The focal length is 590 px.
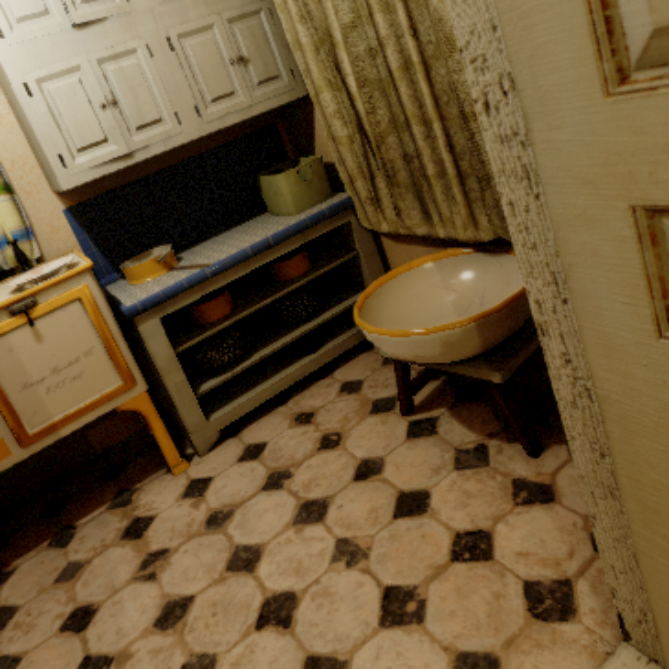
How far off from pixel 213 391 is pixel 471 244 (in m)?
1.51

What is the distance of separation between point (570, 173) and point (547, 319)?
13.3 inches

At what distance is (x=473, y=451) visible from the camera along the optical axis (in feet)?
7.40

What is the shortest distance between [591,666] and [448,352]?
88cm

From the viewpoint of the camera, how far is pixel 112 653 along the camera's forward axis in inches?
79.5

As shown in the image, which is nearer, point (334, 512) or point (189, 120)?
point (334, 512)

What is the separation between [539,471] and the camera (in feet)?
6.78

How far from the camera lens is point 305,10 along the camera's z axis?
2439 mm

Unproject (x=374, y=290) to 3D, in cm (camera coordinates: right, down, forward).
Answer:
(17, -20, 246)

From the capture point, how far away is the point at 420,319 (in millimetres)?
2436

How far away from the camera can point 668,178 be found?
741 mm

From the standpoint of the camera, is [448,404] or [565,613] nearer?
[565,613]

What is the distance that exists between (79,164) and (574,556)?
2.29m

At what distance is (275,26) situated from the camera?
8.87 feet

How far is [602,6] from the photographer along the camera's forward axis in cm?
69

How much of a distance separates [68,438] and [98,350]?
2.93 ft

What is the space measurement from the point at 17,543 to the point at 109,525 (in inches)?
19.1

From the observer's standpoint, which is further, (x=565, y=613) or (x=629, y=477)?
(x=565, y=613)

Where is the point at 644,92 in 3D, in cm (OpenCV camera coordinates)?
(38, -30, 70)

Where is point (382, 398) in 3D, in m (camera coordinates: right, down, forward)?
(0.21, 0.27, 2.76)

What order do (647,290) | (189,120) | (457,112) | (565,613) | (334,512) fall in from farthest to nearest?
(189,120)
(334,512)
(457,112)
(565,613)
(647,290)

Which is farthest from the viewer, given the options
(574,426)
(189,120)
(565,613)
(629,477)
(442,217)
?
(189,120)

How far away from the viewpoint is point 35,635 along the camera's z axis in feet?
7.24
